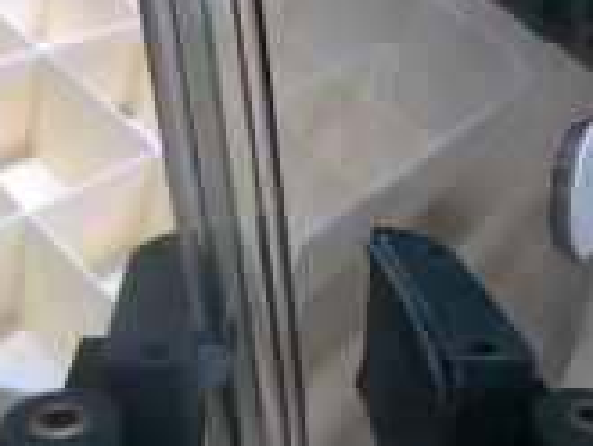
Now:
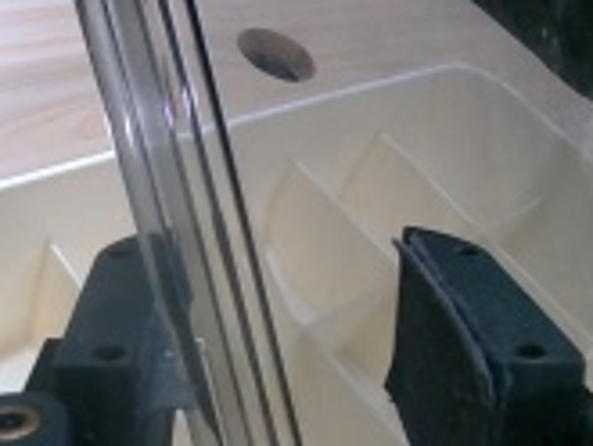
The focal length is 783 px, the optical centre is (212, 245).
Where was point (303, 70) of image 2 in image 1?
out of view
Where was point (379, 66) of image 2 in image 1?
out of view
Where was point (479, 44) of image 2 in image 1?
out of view
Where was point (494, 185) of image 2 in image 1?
out of view
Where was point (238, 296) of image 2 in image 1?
moved
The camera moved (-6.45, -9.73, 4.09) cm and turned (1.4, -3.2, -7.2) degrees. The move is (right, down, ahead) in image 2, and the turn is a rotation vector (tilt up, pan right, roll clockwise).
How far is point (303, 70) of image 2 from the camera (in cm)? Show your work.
In image 1: out of view, so can't triangulate
Depth by eye ≈ 14.8 cm
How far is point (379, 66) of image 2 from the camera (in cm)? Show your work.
In image 1: out of view, so can't triangulate
Depth by eye ≈ 16.8 cm
